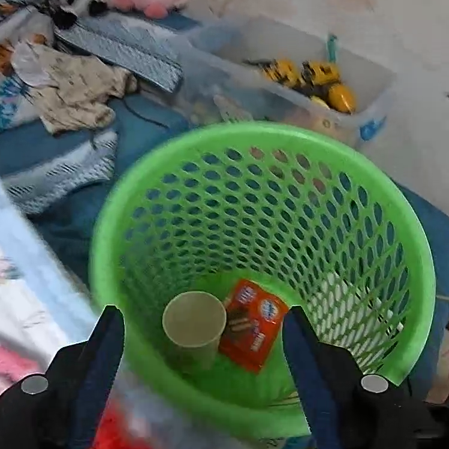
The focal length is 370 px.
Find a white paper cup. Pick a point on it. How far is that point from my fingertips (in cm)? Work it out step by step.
Where the fingertips would meet: pixel (199, 318), depth ≈ 13.1 cm
White paper cup: pixel (193, 318), depth ≈ 40.4 cm
Forward = object depth - fingertip depth = 40.4 - 13.1 = 27.3 cm
Right of the fingertips ≈ -0.7 cm
Down from the fingertips ≈ 7.3 cm
Total distance = √(forward² + right² + down²) = √(27.3² + (-0.7)² + 7.3²) = 28.3 cm
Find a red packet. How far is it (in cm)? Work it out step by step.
Location: (256, 312)
Opposite edges: (232, 360), (264, 290)
Apparent span = √((264 - 232)² + (360 - 290)²) = 77 px
Real span ≈ 10.4 cm
Depth = focal length · real span / apparent span = 370 · 10.4 / 77 = 50.0 cm
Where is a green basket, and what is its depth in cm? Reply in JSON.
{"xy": [279, 207], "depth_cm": 41.0}
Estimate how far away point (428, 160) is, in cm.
77.1
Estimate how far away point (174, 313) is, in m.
0.41
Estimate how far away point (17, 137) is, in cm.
87.1
